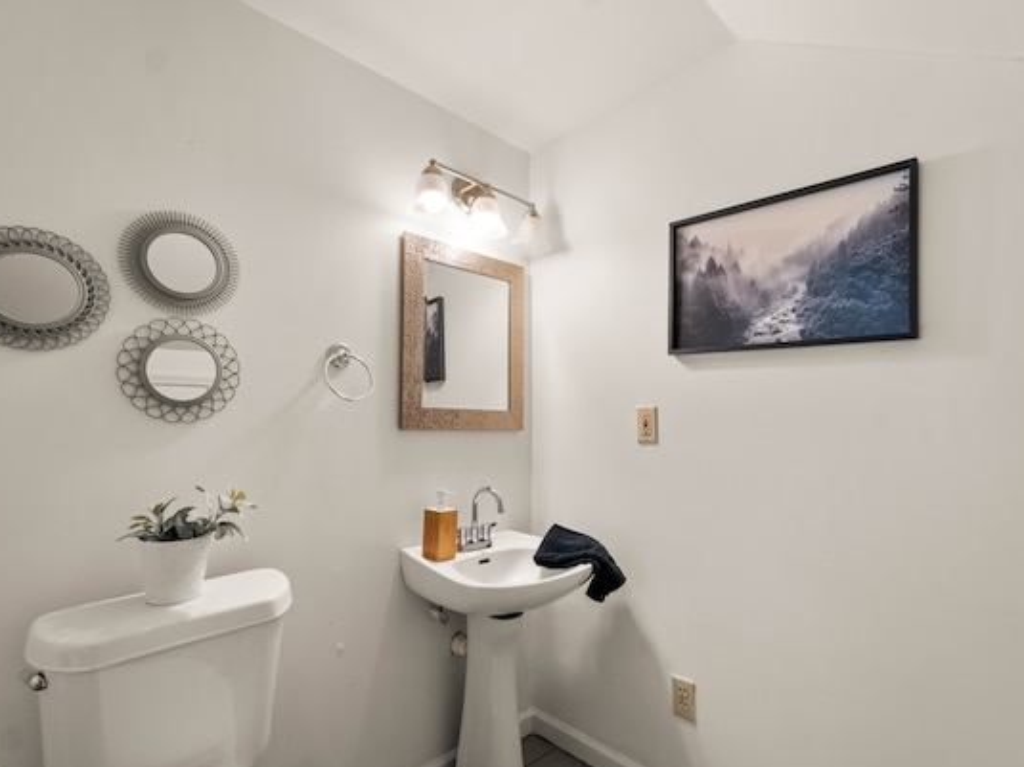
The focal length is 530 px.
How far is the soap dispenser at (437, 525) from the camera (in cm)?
160.0
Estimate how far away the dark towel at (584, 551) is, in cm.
158.7
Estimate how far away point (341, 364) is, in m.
1.499
